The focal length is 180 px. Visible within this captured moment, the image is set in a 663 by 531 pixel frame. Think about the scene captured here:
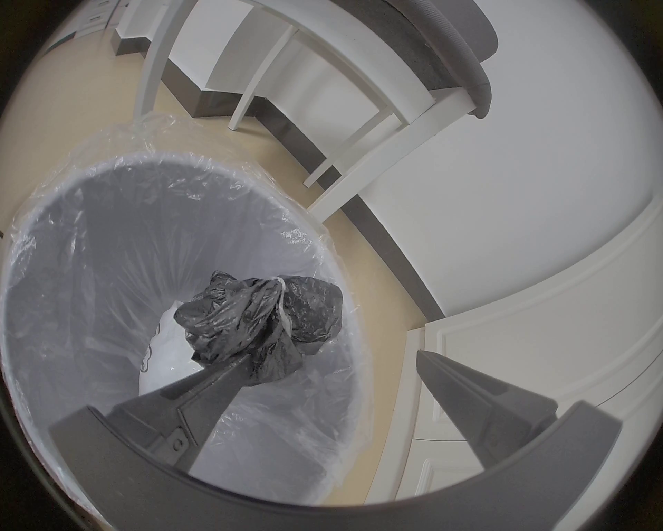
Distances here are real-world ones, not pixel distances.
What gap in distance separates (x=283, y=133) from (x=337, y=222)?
16.26 inches

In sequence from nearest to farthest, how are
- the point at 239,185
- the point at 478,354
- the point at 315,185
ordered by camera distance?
the point at 239,185, the point at 478,354, the point at 315,185

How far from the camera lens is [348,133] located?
1.689 feet

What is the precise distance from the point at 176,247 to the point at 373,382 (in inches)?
21.05

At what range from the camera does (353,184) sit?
0.679ft

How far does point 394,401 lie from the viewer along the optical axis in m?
0.466

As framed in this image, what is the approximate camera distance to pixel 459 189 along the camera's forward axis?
19.65 inches

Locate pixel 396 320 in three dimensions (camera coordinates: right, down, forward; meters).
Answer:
(0.259, 0.213, 0.662)

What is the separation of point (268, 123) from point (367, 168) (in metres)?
0.658

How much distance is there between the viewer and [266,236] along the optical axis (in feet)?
0.426

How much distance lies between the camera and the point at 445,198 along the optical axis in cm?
53.9

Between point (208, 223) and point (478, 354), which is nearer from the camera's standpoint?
point (208, 223)

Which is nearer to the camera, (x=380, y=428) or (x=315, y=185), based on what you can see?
(x=380, y=428)

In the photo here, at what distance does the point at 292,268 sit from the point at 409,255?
69.7 centimetres

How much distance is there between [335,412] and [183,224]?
167 mm

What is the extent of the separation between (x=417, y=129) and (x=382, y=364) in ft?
1.870

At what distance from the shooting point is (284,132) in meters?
0.577

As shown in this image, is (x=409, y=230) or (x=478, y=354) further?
(x=409, y=230)

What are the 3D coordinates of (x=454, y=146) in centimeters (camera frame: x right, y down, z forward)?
(38.9, -37.9, 42.7)

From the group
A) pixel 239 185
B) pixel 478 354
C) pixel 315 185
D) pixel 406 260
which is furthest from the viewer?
pixel 406 260

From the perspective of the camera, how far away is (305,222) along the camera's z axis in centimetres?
13.3

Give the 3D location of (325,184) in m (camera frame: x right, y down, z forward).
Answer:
(-0.020, -0.317, 0.660)

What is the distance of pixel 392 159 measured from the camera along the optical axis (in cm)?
17.3
